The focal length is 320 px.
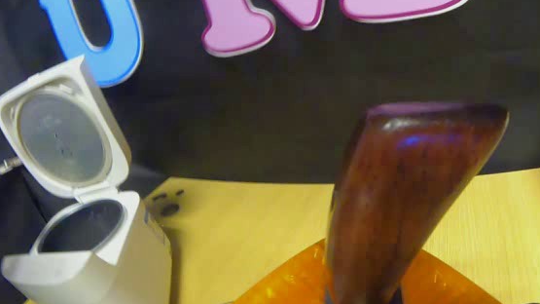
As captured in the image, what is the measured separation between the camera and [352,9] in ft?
1.03

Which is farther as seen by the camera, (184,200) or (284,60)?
(184,200)

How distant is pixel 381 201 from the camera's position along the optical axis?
6.6cm

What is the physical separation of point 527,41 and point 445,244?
336 mm

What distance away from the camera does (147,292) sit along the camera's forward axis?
14.82 inches

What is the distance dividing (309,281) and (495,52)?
1.237 ft

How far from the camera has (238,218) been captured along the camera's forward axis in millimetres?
626

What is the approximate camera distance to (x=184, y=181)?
87.5 centimetres

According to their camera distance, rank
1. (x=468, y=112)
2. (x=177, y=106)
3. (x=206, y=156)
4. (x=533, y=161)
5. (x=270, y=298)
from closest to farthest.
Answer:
1. (x=468, y=112)
2. (x=270, y=298)
3. (x=533, y=161)
4. (x=177, y=106)
5. (x=206, y=156)

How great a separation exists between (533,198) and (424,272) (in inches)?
16.45

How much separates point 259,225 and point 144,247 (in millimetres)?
234

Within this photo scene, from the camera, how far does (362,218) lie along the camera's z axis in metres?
0.07

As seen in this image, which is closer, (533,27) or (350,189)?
(350,189)

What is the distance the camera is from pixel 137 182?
2.706 feet

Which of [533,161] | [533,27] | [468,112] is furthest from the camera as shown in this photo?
[533,161]

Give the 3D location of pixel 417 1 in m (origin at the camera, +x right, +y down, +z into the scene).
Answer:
(0.158, -0.190, 0.279)

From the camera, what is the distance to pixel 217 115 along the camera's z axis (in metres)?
0.55

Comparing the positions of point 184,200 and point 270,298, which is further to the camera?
point 184,200

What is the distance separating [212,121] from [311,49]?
258mm

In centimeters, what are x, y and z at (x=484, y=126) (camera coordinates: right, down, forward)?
(4.6, -0.5, 5.6)

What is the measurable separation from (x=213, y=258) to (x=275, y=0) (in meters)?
0.48

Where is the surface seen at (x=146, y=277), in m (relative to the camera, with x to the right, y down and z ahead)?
(-0.189, 0.206, 0.392)

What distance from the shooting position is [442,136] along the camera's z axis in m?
0.06
